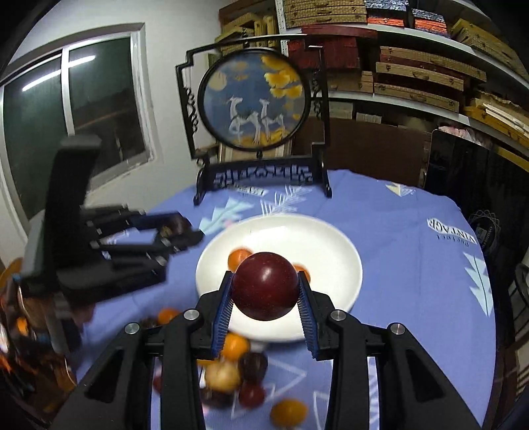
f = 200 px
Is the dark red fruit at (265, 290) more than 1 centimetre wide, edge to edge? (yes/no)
yes
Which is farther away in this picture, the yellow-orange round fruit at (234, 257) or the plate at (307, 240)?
the plate
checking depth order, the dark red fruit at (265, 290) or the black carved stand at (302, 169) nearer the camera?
the dark red fruit
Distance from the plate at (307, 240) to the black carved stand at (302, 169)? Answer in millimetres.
approx. 282 millimetres
